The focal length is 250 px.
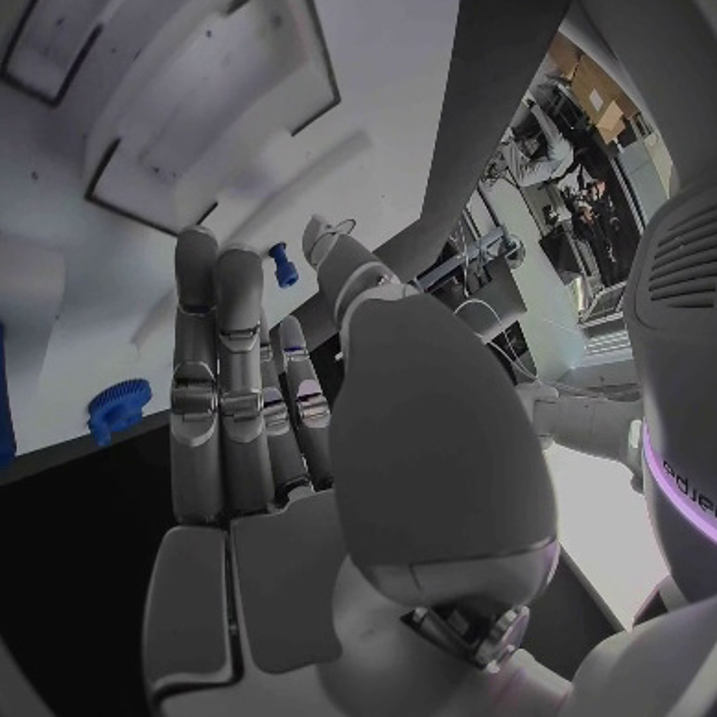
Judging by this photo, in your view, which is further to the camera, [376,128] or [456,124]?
[456,124]

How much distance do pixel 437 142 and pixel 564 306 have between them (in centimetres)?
385.2

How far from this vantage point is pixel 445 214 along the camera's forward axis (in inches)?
12.14

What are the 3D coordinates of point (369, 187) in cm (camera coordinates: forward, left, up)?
(14.5, -0.7, 8.9)

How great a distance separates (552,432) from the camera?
1.362 ft

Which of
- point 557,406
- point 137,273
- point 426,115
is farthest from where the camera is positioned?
point 557,406

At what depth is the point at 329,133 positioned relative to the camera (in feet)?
0.298

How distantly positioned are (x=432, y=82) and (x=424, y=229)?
23.0cm

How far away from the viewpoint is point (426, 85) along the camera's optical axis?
0.091 meters

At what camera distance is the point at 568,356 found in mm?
2860

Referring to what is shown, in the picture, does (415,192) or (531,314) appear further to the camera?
(531,314)

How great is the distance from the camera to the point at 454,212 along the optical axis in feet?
1.053

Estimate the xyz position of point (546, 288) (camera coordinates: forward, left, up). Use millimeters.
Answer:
(2732, -2554, 729)

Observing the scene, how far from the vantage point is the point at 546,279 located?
8.854 ft

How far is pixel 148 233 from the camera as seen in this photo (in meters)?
0.074

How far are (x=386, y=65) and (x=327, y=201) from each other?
0.068 metres

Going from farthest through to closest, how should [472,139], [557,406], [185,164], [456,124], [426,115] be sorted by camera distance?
[557,406] → [472,139] → [456,124] → [426,115] → [185,164]

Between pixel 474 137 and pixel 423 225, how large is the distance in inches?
5.25

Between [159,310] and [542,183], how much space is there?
3232 mm

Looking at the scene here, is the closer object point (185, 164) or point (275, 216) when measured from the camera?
point (185, 164)

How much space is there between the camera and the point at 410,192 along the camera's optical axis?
0.189m

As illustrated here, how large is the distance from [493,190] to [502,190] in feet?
0.421

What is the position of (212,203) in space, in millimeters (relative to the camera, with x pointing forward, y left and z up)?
(67, 48, 41)
